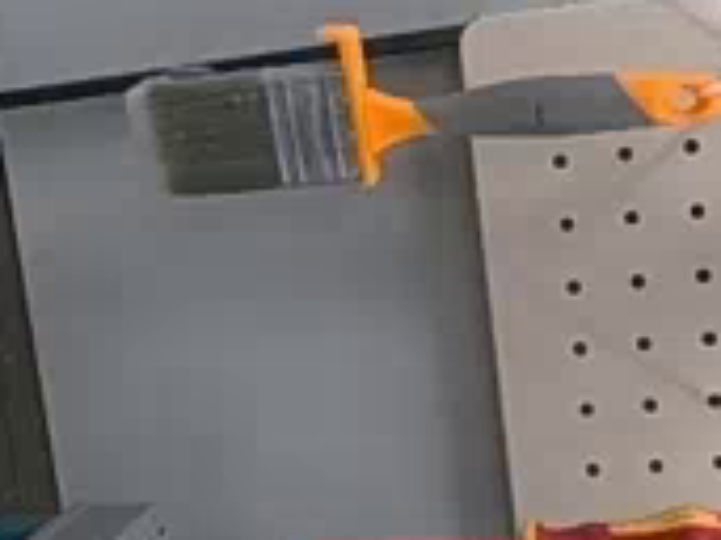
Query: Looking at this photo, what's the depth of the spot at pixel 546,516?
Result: around 440 millimetres
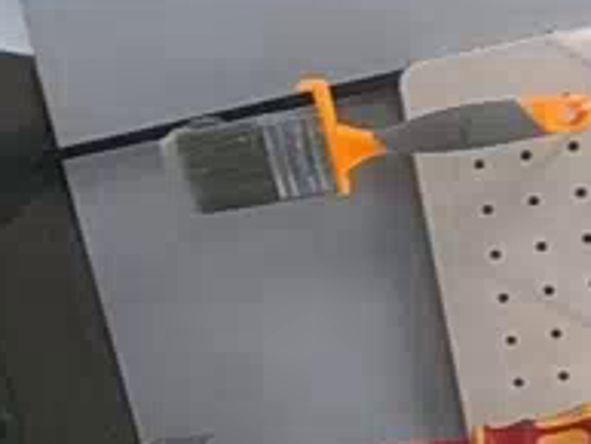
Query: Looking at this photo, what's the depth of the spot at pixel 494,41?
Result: around 418 millimetres
